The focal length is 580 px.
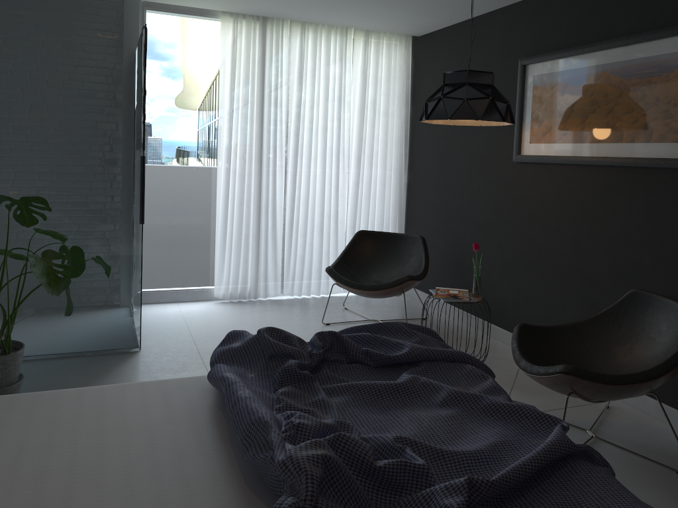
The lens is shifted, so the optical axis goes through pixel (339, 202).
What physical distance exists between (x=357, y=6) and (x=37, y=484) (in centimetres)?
386

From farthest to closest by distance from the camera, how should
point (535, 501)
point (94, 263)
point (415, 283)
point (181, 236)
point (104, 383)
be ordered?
point (181, 236), point (415, 283), point (94, 263), point (104, 383), point (535, 501)

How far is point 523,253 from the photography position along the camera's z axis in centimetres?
411

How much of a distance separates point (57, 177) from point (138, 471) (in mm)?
2433

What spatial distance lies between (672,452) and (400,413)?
1730 millimetres

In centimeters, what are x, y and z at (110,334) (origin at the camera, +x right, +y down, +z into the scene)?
(-146, 85, 375)

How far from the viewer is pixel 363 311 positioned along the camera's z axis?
5.01 meters

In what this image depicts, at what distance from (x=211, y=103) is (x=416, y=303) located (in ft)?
8.44

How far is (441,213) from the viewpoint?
16.8 ft

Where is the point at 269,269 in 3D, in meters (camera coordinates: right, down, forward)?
(-0.63, 0.61, 5.29)

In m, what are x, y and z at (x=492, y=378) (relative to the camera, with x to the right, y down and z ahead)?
(0.54, 0.62, 2.03)

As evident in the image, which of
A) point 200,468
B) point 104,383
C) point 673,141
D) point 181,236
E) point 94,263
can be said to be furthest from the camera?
point 181,236

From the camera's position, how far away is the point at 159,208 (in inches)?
197

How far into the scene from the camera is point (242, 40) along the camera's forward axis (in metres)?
5.04

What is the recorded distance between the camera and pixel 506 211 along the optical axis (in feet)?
14.1

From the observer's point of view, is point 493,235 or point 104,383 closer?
point 104,383

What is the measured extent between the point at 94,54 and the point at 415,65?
303cm

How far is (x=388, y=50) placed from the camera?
5495 millimetres

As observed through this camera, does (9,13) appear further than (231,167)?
No

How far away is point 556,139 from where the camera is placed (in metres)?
3.81

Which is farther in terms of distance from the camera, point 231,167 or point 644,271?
point 231,167

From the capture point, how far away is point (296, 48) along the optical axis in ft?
17.1

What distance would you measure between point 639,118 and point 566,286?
1.14 m
